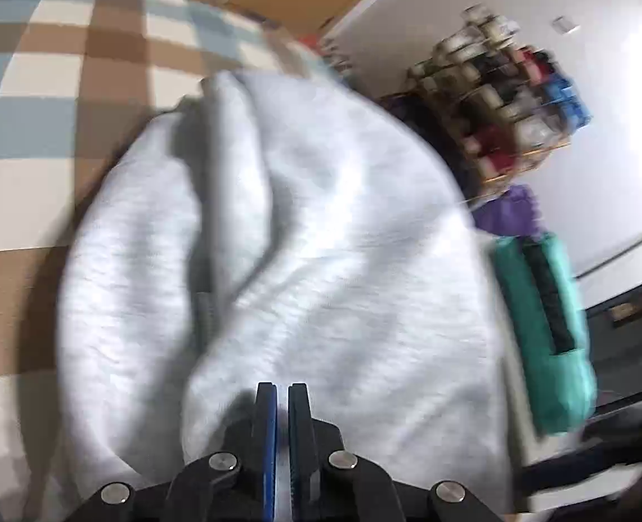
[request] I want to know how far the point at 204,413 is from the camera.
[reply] 9.8 cm.
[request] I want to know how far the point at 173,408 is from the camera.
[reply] 10.9 cm.
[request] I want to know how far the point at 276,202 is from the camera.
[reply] 15.6 cm.
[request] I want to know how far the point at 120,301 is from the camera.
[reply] 11.7 cm.
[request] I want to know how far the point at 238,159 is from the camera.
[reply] 15.5 cm.
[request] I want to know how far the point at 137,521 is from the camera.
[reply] 5.2 cm.
